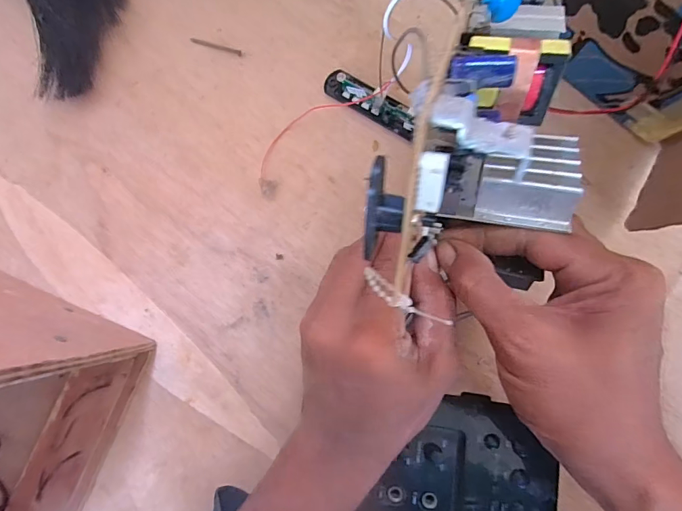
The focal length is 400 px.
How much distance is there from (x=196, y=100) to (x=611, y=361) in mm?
357

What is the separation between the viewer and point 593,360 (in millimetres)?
186

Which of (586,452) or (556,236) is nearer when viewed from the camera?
(586,452)

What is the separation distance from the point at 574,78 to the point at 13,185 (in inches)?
19.83

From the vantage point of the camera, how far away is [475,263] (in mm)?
220

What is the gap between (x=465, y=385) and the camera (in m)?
0.296

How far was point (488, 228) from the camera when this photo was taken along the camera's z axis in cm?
23.0

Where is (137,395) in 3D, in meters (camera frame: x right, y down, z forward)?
(-0.174, 0.120, 0.324)

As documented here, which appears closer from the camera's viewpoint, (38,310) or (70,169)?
(38,310)

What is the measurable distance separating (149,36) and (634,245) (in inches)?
18.24

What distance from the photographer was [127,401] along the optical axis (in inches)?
12.57

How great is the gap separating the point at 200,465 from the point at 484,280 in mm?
271

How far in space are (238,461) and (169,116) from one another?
0.310 m

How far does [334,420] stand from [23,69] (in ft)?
1.386

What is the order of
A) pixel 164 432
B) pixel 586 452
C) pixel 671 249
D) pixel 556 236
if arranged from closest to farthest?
pixel 586 452 → pixel 556 236 → pixel 164 432 → pixel 671 249

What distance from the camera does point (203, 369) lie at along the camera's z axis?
33.2cm

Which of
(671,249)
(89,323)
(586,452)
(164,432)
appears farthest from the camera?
(671,249)

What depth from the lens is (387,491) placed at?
276mm

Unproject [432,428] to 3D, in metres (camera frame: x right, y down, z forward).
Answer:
(0.061, 0.119, 0.284)

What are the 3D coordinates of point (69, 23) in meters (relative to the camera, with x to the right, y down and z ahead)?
(-0.257, -0.219, 0.351)

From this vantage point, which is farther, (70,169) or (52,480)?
(70,169)

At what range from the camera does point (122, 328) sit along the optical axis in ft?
1.037

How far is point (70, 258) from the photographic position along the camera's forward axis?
0.335 metres
